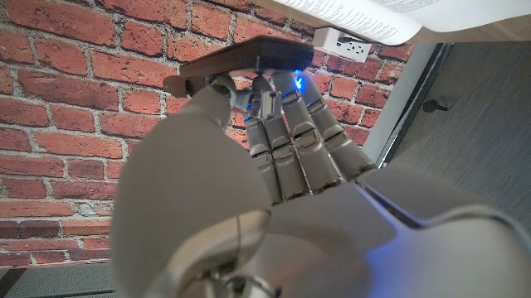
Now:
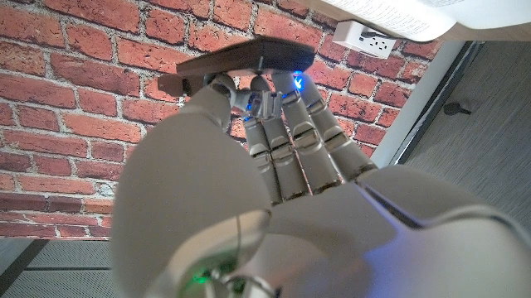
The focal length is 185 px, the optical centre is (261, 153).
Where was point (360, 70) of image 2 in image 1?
[340, 74]
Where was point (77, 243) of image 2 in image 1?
[56, 269]
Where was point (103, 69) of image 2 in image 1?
[77, 84]
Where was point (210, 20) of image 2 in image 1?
[188, 30]
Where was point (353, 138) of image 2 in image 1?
hidden
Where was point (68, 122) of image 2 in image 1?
[41, 140]
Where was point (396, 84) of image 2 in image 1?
[375, 85]
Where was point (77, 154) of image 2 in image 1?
[52, 174]
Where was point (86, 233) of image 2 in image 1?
[66, 258]
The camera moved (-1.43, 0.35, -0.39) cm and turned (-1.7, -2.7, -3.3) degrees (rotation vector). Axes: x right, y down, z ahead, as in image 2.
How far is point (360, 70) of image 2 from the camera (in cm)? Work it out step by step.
Match in image 1: (340, 74)
Lens distortion: small, but non-square pixels can throw off triangulation
Estimated depth: about 57.0 cm
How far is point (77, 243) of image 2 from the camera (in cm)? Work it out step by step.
Match in image 1: (56, 269)
Lens distortion: small, but non-square pixels can throw off triangulation
Estimated depth: about 129.7 cm
